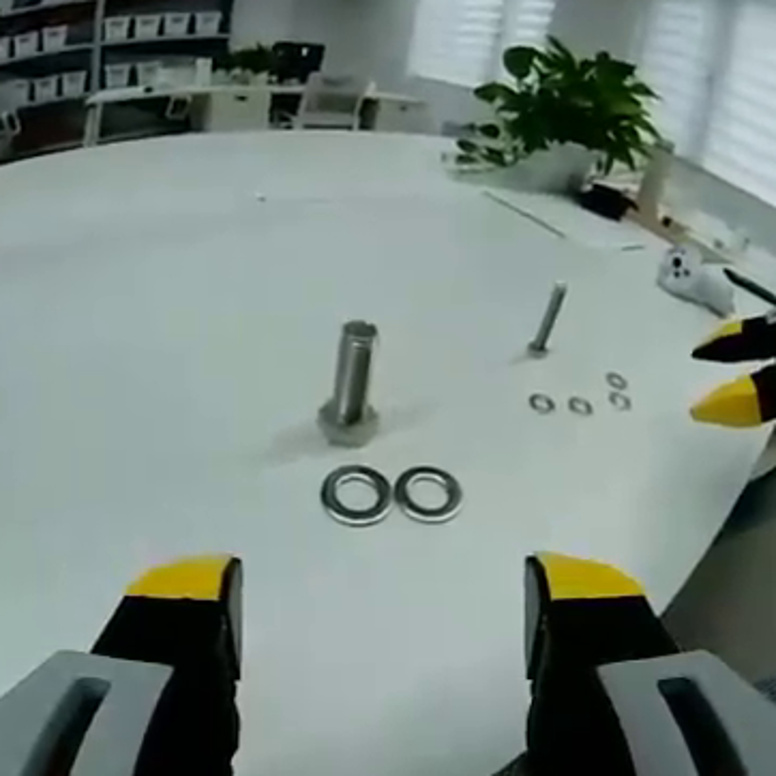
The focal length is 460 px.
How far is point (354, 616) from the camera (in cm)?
17.1
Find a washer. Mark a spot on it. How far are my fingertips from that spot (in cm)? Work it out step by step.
Where the fingertips would meet: pixel (368, 535), depth ≈ 12.4 cm
Washer: pixel (356, 472), depth ≈ 23.4 cm
Ahead = object depth - fingertip depth = 23.4 - 12.4 = 11.0 cm
Right of the fingertips ≈ -0.8 cm
Down from the fingertips ≈ 0.8 cm
Straight-line distance = √(ahead² + right² + down²) = √(11.0² + (-0.8)² + 0.8²) = 11.1 cm
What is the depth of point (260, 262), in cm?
41.2
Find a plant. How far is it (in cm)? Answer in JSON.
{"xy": [560, 97], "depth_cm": 78.8}
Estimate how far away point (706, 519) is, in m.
0.228
